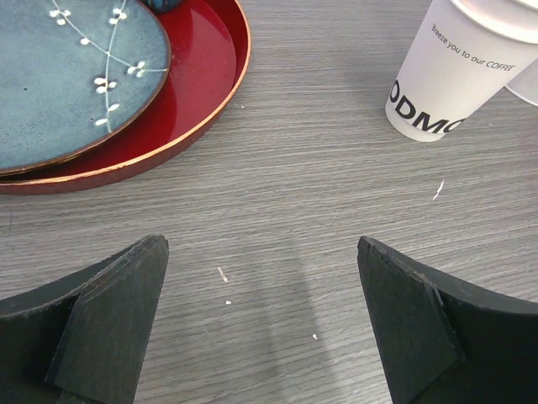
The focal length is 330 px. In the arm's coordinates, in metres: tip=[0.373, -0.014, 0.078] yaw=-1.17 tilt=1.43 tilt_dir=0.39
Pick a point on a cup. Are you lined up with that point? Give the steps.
Cup: at (473, 45)
Going straight down, the gripper lands at: (250, 287)
Offset right in the picture ≈ 0.127 m
Offset up in the picture ≈ 0.126 m
Picture right, in the arm's axes = (cos(yaw), sin(yaw)) = (cos(-1.17), sin(-1.17)) = (0.390, -0.921)
Picture up, in the arm's axes = (-sin(yaw), cos(yaw)) = (0.921, 0.390)
Move = offset right × picture right + offset up × picture up = 0.127 × (0.390, -0.921) + 0.126 × (0.921, 0.390) = (0.166, -0.068) m
New position = tip + move = (0.373, -0.014) + (0.166, -0.068) = (0.539, -0.082) m
Distance to move = √(0.166² + (-0.068)²) = 0.179 m
Lined up (within 0.02 m)? 0.179 ≥ 0.02, so no
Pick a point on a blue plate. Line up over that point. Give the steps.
Blue plate: at (85, 63)
Going straight down, the gripper lands at: (250, 287)
Offset right in the picture ≈ -0.135 m
Offset up in the picture ≈ 0.165 m
Picture right, in the arm's axes = (cos(yaw), sin(yaw)) = (cos(-1.17), sin(-1.17)) = (0.390, -0.921)
Picture up, in the arm's axes = (-sin(yaw), cos(yaw)) = (0.921, 0.390)
Move = offset right × picture right + offset up × picture up = -0.135 × (0.390, -0.921) + 0.165 × (0.921, 0.390) = (0.099, 0.189) m
New position = tip + move = (0.373, -0.014) + (0.099, 0.189) = (0.472, 0.175) m
Distance to move = √(0.099² + 0.189²) = 0.213 m
Lined up before moving (within 0.02 m)? 0.213 ≥ 0.02, so no
